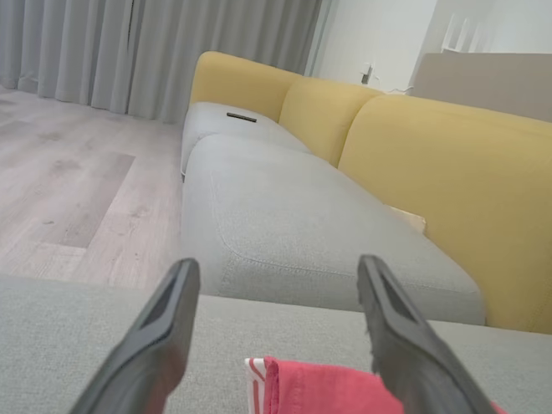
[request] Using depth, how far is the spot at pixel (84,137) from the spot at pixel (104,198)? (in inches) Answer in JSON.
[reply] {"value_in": 41.2}
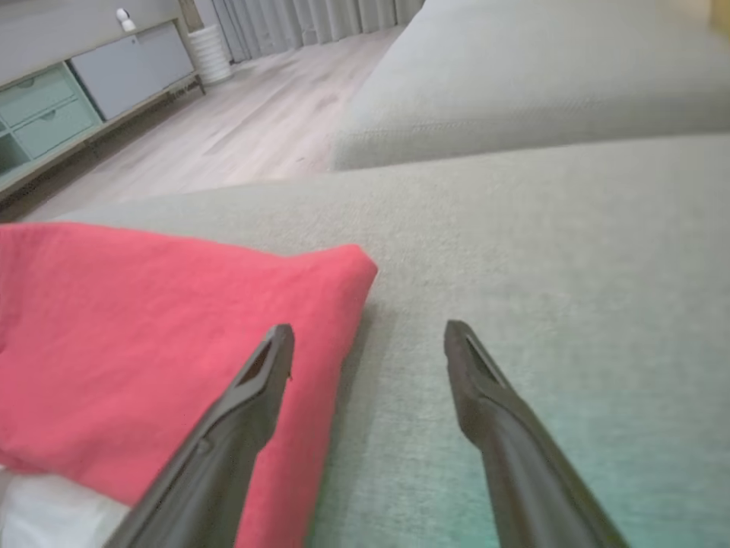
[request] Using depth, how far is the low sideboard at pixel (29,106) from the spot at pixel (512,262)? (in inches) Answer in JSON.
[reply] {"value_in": 93.6}
